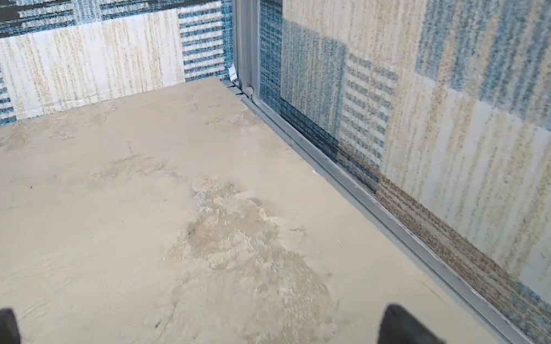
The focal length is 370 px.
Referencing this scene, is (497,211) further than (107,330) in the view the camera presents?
Yes

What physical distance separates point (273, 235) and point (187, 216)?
0.254ft

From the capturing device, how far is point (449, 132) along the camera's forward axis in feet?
1.056

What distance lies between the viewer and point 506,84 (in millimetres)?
274

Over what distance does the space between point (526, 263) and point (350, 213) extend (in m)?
0.115

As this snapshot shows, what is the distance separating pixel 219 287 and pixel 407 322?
0.199 metres

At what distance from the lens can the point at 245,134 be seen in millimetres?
437

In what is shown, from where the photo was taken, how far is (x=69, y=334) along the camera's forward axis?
23.7 cm

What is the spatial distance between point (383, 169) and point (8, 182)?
0.389 m

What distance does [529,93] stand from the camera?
0.265 meters

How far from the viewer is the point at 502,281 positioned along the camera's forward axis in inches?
12.67

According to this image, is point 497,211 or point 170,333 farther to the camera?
point 497,211

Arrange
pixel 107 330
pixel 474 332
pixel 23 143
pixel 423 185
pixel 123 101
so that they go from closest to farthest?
pixel 107 330 < pixel 474 332 < pixel 423 185 < pixel 23 143 < pixel 123 101

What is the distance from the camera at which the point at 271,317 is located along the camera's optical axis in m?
0.264

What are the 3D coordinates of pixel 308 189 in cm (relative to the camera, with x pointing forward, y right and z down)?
(36.6, 2.7, 1.4)

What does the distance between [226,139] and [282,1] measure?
0.191 m

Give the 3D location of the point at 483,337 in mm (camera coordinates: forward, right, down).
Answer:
(268, 120, 91)

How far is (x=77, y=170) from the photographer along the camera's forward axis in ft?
1.209

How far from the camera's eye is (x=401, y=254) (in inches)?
12.37

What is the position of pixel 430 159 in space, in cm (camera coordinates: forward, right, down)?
(34.5, 12.4, -1.2)

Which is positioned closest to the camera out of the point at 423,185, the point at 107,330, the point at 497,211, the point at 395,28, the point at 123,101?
the point at 107,330

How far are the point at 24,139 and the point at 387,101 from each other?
1.368 ft

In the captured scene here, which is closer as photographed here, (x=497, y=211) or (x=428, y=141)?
(x=497, y=211)
